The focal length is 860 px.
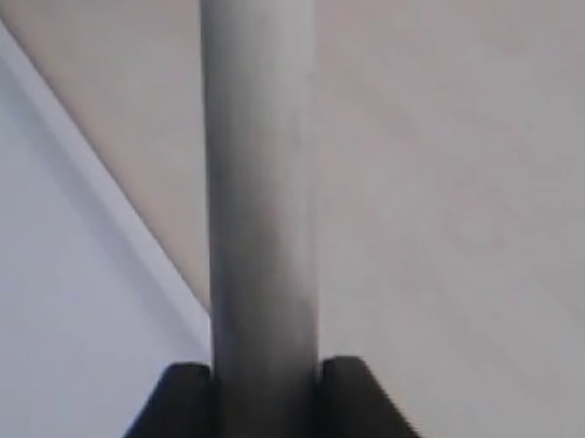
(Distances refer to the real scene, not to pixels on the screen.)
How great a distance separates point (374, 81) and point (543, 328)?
9.6 cm

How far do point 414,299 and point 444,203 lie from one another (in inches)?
1.28

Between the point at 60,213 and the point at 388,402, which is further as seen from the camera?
the point at 60,213

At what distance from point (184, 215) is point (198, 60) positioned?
5.2 centimetres

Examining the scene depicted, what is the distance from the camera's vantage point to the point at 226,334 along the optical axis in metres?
0.107

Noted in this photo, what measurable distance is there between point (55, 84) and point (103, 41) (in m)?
0.022

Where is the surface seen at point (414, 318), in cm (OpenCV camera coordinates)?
(3.9, 3.2, 27.8)

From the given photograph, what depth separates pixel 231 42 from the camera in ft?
0.324

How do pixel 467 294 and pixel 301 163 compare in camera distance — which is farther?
pixel 467 294

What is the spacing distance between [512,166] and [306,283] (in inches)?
7.46

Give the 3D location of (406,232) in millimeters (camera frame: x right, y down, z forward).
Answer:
(37, 4, 280)

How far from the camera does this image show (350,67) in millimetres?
285

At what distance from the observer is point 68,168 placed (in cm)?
28.1

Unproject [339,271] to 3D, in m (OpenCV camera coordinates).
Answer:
(0.015, 0.017, 0.279)

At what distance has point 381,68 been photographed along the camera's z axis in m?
0.285

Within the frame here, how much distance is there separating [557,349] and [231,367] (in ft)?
0.634

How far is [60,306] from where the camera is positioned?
0.277 metres

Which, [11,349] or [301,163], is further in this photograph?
[11,349]

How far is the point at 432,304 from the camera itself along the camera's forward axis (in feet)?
0.913

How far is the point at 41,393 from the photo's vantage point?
0.274 meters

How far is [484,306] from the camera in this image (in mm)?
278
